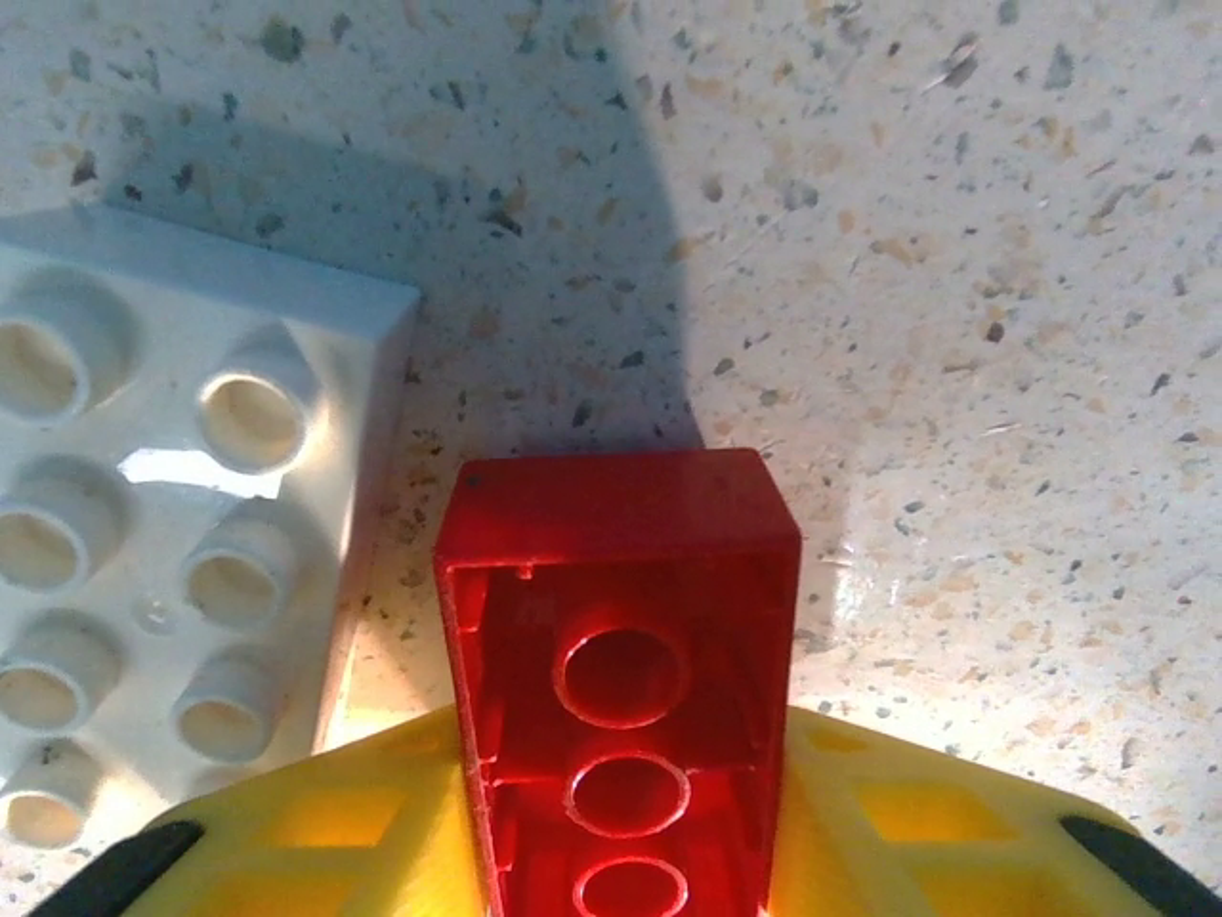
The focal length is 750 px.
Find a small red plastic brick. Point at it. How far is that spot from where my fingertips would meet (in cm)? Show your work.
Where the fingertips would meet: pixel (624, 743), depth ≈ 9.3 cm
Small red plastic brick: pixel (621, 631), depth ≈ 7.3 cm
Forward = object depth − fingertip depth = 7.3 − 9.3 = -2.0 cm
Right of the fingertips ≈ -0.1 cm
Down from the fingertips ≈ -1.8 cm
Distance = √(forward² + right² + down²) = √((-2.0)² + (-0.1)² + (-1.8)²) = 2.7 cm
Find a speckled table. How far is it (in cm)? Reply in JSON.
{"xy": [993, 285], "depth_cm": 7.9}
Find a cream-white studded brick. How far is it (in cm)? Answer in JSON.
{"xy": [172, 574], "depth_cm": 6.7}
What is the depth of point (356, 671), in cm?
9.6
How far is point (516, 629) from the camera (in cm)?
7.5
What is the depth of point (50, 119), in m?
0.068
